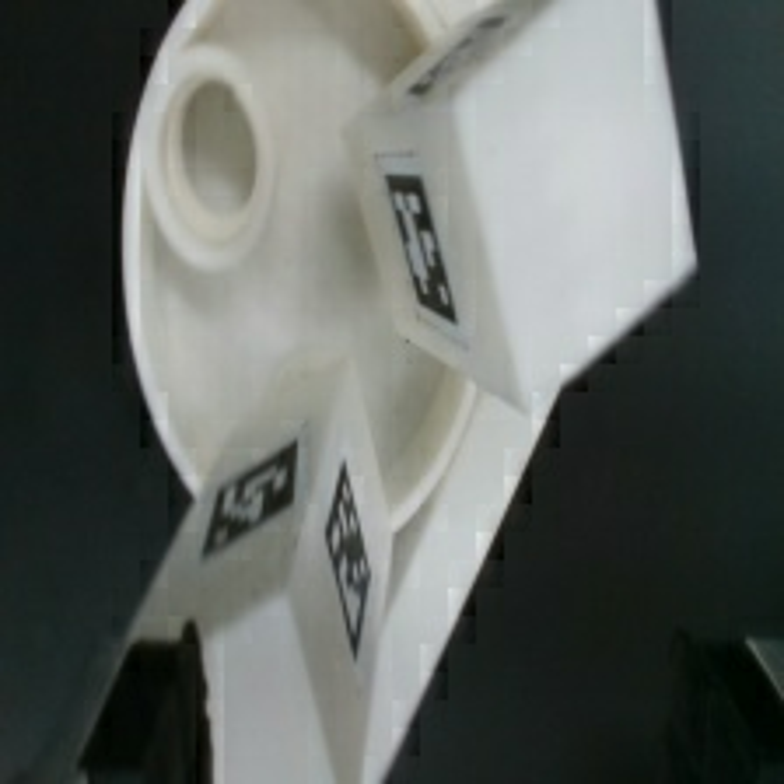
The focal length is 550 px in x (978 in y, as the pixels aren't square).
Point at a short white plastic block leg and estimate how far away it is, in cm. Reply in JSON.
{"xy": [523, 194], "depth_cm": 9.5}
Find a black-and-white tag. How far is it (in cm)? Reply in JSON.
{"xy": [250, 498], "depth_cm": 12.2}
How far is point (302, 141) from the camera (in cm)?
16.7
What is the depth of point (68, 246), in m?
0.168
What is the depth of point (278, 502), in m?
0.116
